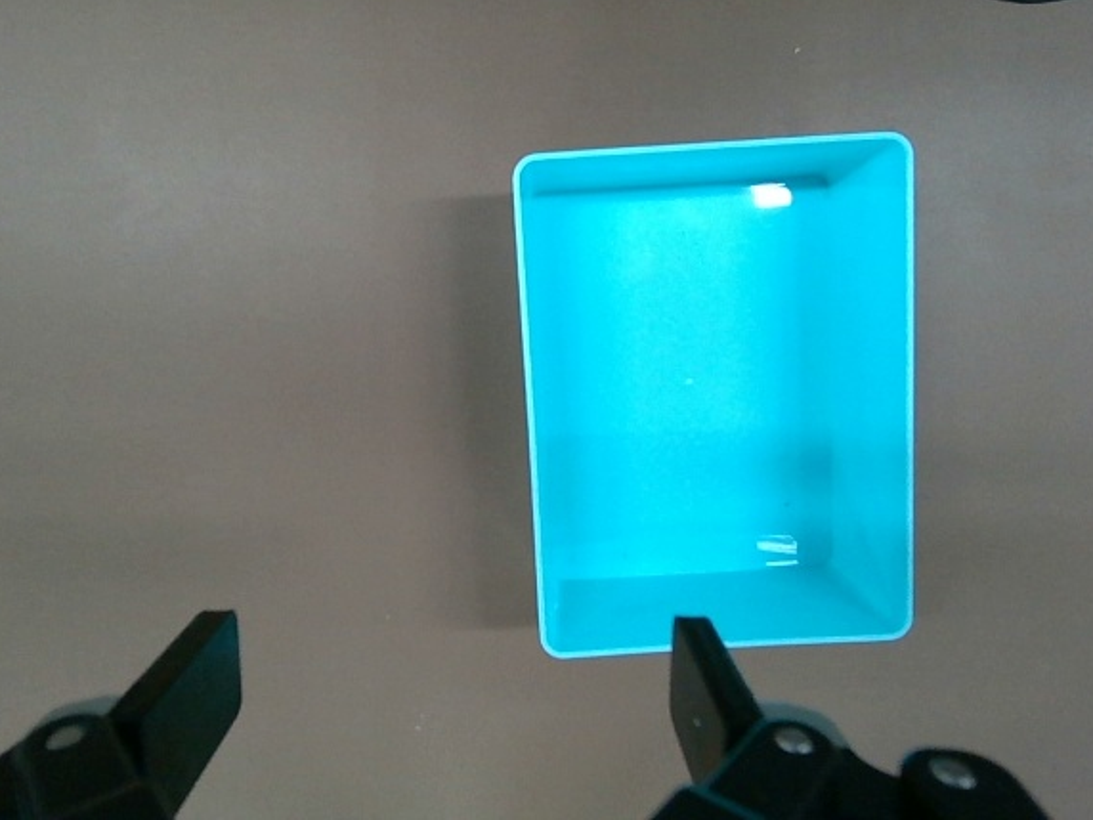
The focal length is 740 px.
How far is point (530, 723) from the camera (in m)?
0.59
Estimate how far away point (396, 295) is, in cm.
54.9
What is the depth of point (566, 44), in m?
0.53
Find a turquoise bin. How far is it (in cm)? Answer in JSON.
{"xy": [719, 381], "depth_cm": 54.9}
